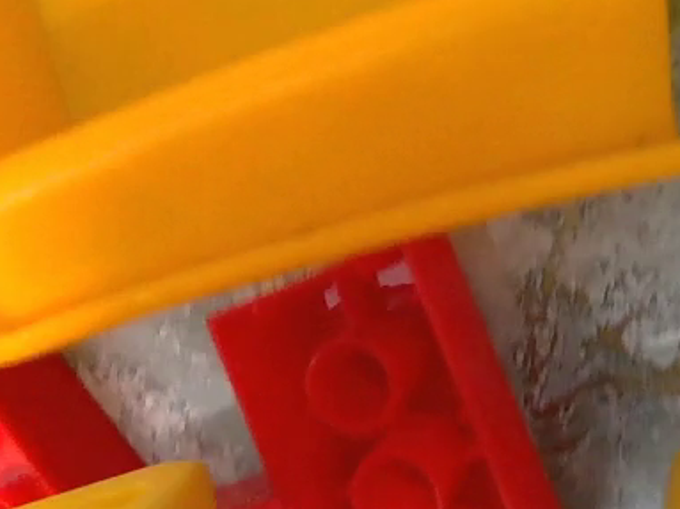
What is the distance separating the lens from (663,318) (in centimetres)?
9.7

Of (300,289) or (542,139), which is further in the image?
(300,289)

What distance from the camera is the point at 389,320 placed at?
0.10 metres

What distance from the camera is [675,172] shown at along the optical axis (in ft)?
0.21

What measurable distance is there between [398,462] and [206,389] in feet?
0.15

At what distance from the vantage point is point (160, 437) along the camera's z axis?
0.13m

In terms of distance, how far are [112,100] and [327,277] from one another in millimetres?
53

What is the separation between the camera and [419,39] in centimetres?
6.0

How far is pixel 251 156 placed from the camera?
0.07 meters

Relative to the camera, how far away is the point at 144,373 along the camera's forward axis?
0.436ft

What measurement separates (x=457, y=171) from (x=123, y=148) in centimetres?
3.4

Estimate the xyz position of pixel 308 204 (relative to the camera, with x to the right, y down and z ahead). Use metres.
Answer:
(-0.003, -0.005, 0.075)

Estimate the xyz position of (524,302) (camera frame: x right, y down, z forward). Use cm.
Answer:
(2.9, 0.7, 10.5)

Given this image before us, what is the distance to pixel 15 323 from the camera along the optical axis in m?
0.09

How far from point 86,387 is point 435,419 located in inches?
2.88

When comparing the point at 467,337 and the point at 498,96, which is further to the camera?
the point at 467,337

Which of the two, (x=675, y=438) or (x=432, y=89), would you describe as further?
(x=675, y=438)
